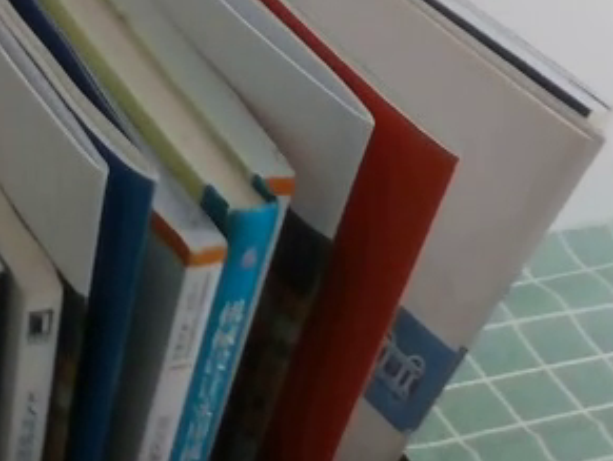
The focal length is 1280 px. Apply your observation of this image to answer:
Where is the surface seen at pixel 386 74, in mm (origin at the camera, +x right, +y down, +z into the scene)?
(31, -61, 509)

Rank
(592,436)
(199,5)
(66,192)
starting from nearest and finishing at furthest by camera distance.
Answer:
(66,192), (199,5), (592,436)

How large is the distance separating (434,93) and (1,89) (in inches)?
6.62

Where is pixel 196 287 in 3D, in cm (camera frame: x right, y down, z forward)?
(-3.3, 1.7, 39.0)

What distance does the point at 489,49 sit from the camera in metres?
0.487

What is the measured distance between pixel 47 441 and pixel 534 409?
434mm

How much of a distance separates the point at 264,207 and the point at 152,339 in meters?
0.056

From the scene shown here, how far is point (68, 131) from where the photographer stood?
1.218ft

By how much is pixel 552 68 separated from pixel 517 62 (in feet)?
0.047

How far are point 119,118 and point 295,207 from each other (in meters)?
0.088

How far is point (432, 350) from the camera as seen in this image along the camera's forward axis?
1.631ft

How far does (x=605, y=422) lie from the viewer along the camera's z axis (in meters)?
0.800

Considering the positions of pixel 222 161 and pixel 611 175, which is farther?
pixel 611 175

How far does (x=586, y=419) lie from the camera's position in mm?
797

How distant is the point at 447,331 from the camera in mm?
492

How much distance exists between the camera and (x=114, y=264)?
14.90 inches

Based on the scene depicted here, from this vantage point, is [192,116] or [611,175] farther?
[611,175]

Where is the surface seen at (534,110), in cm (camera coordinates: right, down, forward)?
(7.9, -4.1, 45.4)

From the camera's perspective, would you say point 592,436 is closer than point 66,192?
No

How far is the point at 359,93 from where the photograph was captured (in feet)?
1.452

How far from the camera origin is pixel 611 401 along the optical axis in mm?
819

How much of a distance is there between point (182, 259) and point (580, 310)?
21.77 inches

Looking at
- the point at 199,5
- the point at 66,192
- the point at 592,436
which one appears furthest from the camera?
the point at 592,436
